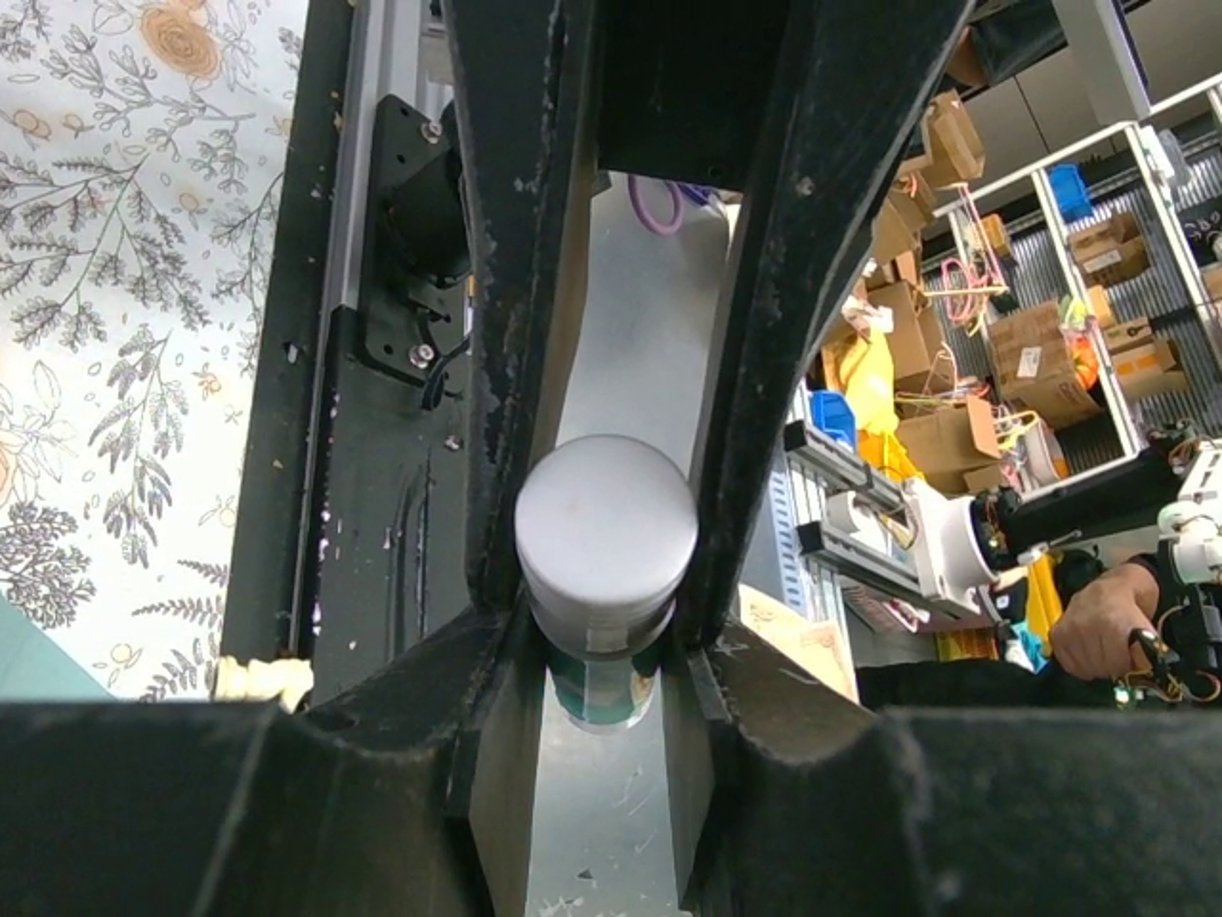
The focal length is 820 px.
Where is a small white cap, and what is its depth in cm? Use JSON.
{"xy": [606, 520], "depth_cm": 8.7}
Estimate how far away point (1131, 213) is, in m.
3.63
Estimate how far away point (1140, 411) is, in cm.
344.7
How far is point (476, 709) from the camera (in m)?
0.08
